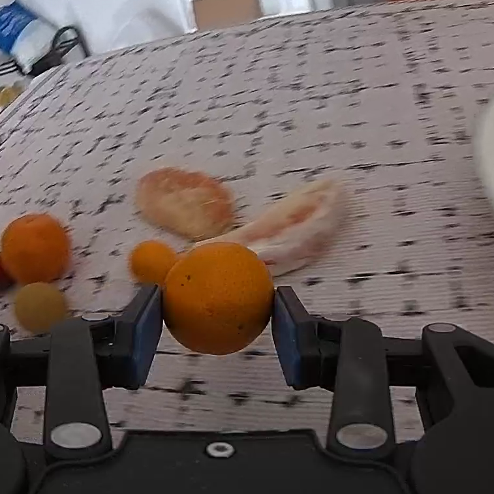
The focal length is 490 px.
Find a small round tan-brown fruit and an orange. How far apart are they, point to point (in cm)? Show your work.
Small round tan-brown fruit: pixel (41, 306), depth ≈ 21.9 cm
Orange: pixel (218, 288), depth ≈ 11.9 cm
Offset across the image ≈ 9.3 cm
Depth offset = 21.9 − 11.9 = 10.0 cm
Straight-line distance = √(offset across the image² + depth offset²) = √(9.3² + 10.0²) = 13.7 cm
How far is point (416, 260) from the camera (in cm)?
20.4
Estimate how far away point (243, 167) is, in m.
0.295
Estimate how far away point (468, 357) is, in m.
0.077
